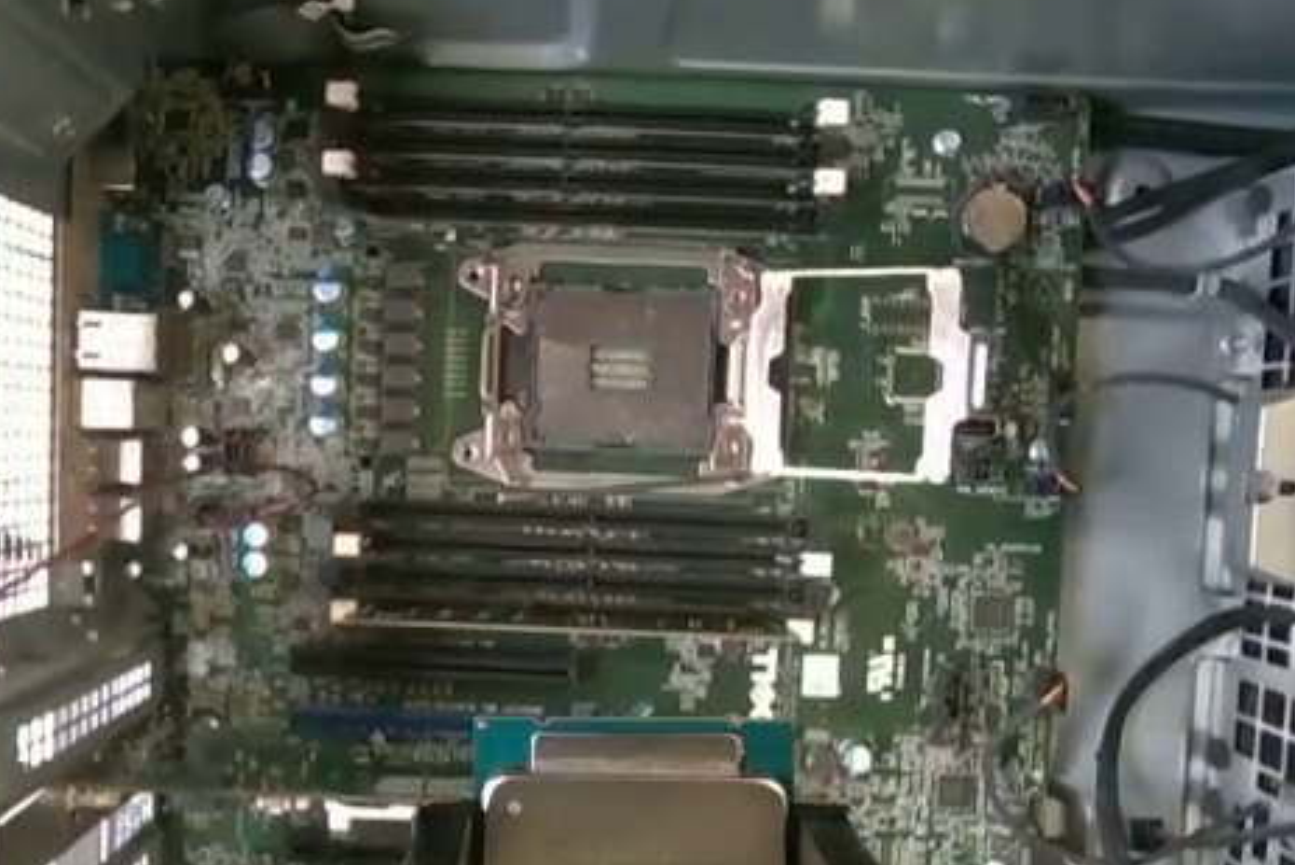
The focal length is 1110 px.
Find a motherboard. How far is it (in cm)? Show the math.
Position in the image: (605, 396)
Edges: (165, 498), (1062, 521)
Size in the image = √((1062 - 165)² + (521 - 498)²) = 897 px
Actual size ≈ 28.6 cm
Depth = focal length × actual size / size in the image = 1110 × 28.6 / 897 = 35.4 cm
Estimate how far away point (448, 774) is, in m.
0.353
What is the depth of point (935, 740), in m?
0.356
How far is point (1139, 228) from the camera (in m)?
0.357
